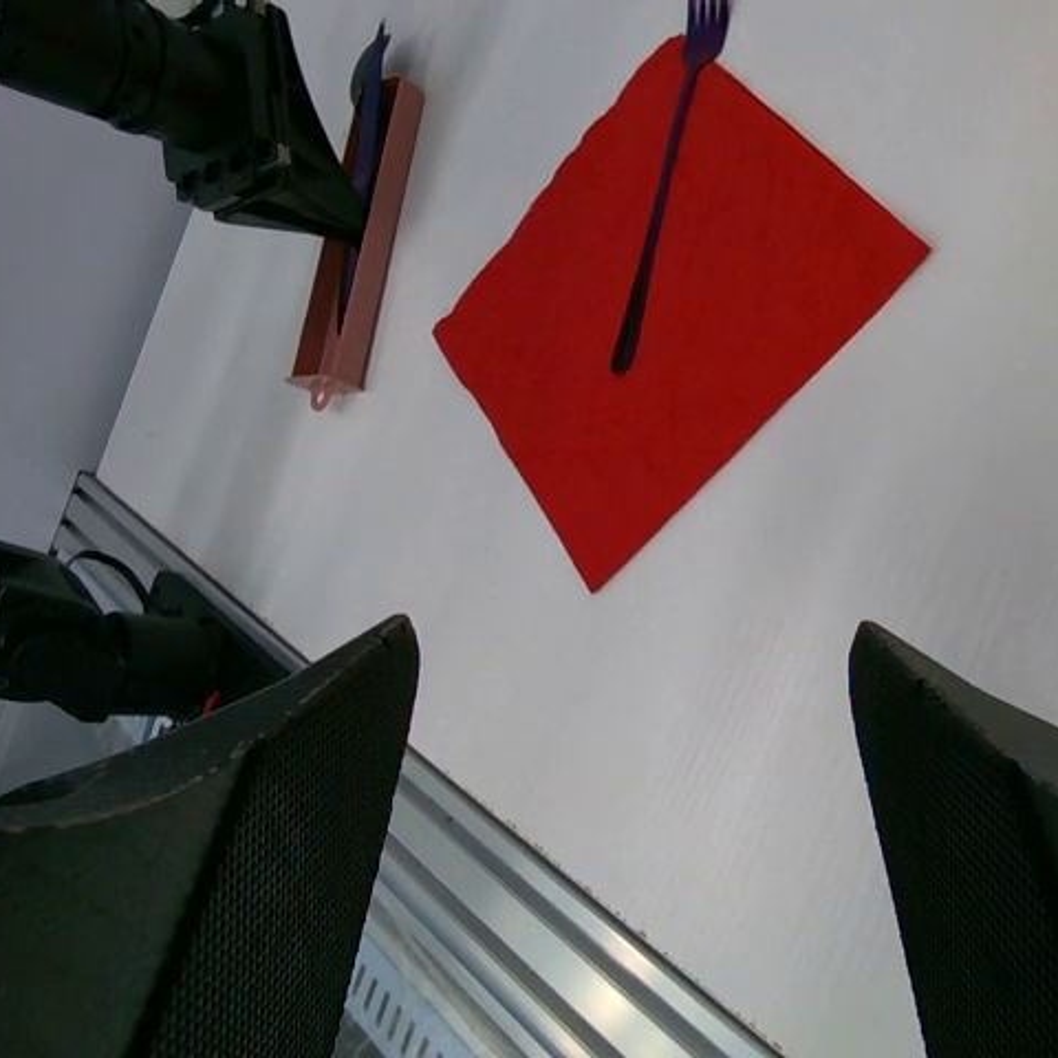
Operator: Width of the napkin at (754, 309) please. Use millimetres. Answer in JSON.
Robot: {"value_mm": 201}
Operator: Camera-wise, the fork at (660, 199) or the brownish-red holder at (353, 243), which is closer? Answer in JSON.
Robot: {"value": "fork"}
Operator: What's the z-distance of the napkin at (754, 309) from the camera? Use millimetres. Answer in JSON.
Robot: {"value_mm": 364}
